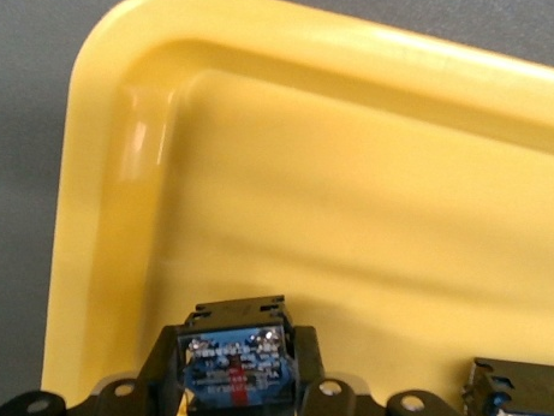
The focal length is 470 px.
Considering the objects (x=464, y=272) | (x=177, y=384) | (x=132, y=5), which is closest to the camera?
(x=132, y=5)

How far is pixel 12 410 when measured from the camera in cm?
10.7

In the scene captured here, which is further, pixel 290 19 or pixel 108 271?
pixel 108 271

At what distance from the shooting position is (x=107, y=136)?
0.135 metres

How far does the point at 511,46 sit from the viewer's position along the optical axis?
0.149 m

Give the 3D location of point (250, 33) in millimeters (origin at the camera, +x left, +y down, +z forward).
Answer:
(7, -49, 128)

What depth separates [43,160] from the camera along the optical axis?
6.83 inches

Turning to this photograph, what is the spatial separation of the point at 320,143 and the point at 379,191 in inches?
1.06

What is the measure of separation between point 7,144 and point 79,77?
66 millimetres

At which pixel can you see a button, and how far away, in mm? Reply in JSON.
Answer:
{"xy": [239, 396], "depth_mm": 136}

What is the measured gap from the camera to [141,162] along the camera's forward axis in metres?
0.151

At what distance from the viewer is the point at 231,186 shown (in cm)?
16.8

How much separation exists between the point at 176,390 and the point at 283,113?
0.097 metres

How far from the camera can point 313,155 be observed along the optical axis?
163 mm

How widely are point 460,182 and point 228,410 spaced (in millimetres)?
106

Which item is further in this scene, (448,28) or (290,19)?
(448,28)

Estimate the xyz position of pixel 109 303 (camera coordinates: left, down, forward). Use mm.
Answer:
(59, 34, 162)

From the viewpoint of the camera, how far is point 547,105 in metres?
0.130
